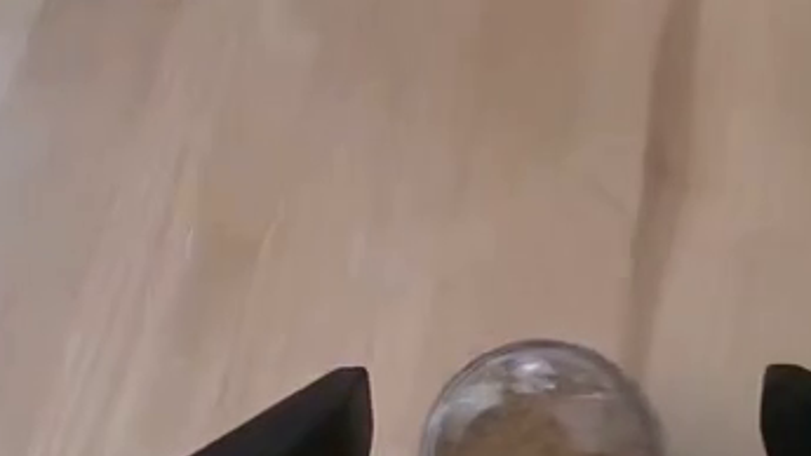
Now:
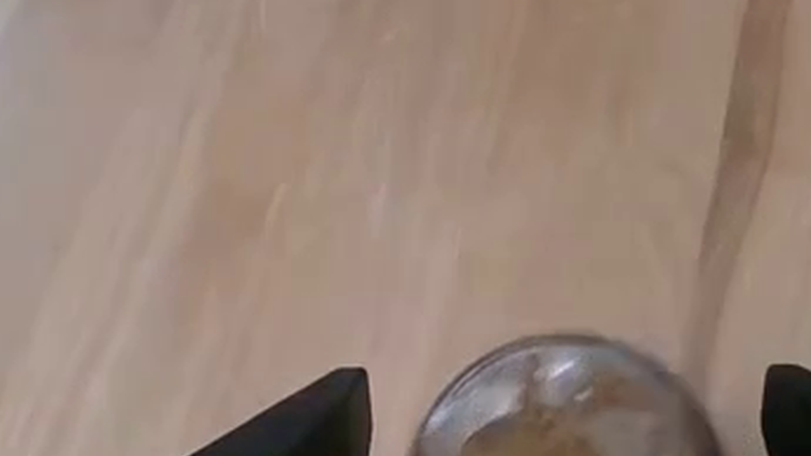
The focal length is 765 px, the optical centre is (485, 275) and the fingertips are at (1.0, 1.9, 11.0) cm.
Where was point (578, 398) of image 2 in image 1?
[547, 389]
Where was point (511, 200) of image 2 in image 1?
[471, 225]
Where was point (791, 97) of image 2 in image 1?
[698, 131]
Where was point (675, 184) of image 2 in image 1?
[607, 208]
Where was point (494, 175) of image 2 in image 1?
[456, 204]
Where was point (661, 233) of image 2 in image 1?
[599, 250]
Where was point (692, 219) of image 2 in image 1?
[622, 237]
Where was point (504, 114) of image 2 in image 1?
[460, 151]
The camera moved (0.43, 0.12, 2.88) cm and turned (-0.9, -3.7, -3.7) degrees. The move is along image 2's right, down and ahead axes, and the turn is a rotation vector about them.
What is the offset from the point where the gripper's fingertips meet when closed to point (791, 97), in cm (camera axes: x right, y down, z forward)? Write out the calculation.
Match in image 1: (698, 131)
Lens distortion: small
Corrected for the turn = (698, 131) rotated by (0.9, 3.7, 3.7) degrees = (763, 131)
Shift in y = 131 - 97 = 34 px
Pixels from centre = 131 - 275 = -144 px
Depth = (focal length × move down - pixels from centre × move ahead) / shift = (765 × 0.12 - (-144) × 2.88) / 34 = (91.8 - (-414.72)) / 34 = 506.52 / 34 = 14.9 cm
Right of the camera = (x - centre x) × depth / focal length = (791 - 485) × 14.9 / 765 = 6.0 cm
Down from the camera = (y - centre y) × depth / focal length = (97 - 275) × 14.9 / 765 = -3.5 cm
Offset = (right, down, depth) - fingertips = (6.0, -3.5, 14.9) - (1.0, 1.9, 11.0) = (5.0, -5.4, 3.9) cm
If I closed now, would that point be between the fingertips? no
